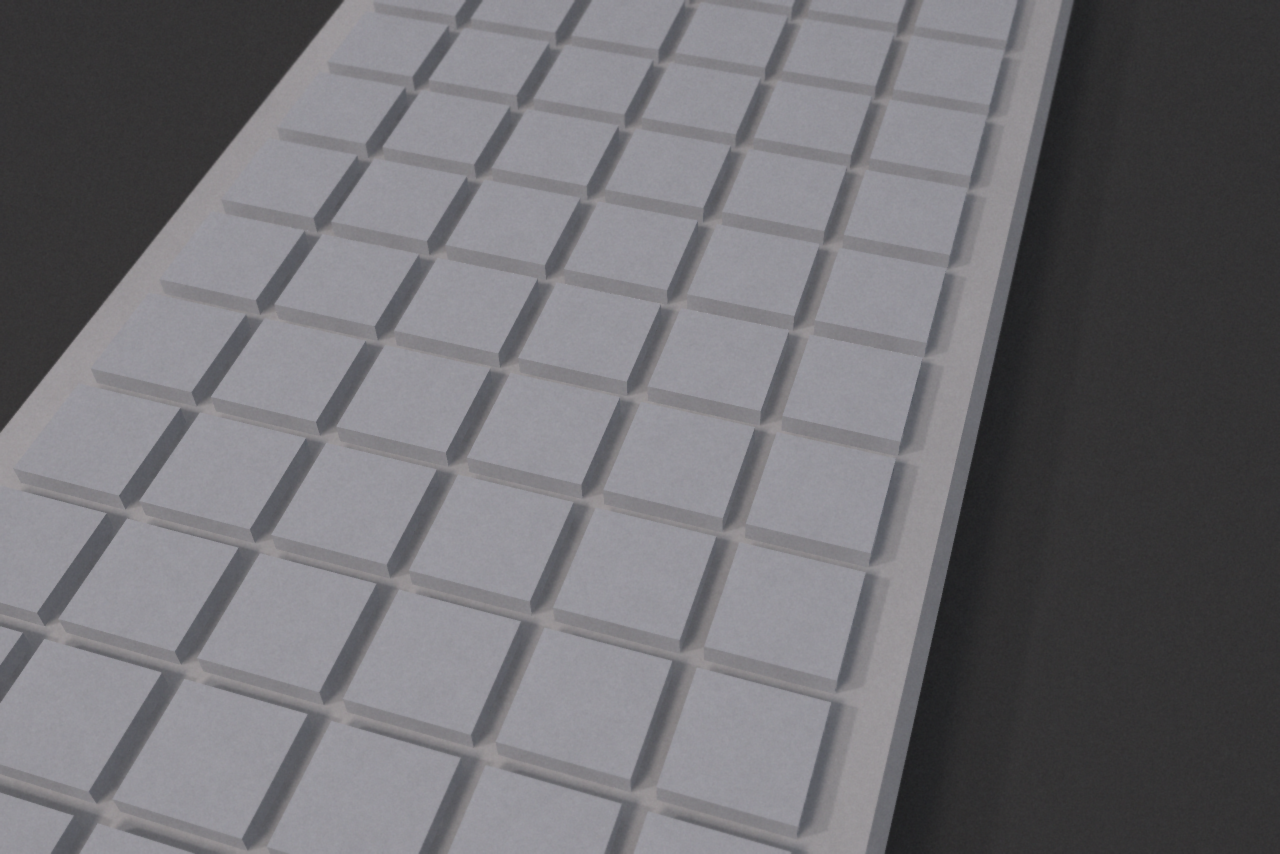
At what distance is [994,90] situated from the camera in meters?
0.246

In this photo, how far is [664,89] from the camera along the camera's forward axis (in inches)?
9.63

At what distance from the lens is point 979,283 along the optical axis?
0.710 ft

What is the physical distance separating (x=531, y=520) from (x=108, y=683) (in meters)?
0.054

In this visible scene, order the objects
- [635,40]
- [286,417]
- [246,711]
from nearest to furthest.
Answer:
[246,711]
[286,417]
[635,40]

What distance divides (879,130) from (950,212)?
0.022 m

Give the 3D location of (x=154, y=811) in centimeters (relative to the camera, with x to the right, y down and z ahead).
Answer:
(-5.3, 4.2, 16.0)

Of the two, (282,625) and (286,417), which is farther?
(286,417)

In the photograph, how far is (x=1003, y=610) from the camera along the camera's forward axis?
0.195 meters

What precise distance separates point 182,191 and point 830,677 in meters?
0.152

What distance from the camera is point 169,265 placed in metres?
0.223

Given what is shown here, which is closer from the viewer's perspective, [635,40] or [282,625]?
[282,625]

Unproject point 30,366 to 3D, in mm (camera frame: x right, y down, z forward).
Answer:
(-96, -9, 229)

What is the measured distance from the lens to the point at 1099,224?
0.245 metres

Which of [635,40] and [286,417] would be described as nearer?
[286,417]

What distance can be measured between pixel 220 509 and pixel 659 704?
0.063 m

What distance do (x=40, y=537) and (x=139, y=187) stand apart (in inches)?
3.63

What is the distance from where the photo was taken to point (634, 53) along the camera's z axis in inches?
10.02

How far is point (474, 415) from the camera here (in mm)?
201

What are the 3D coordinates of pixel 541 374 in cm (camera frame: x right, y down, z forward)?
(-1.4, -0.7, 20.5)

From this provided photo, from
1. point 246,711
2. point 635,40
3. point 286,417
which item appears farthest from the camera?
point 635,40

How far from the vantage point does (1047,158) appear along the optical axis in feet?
0.844
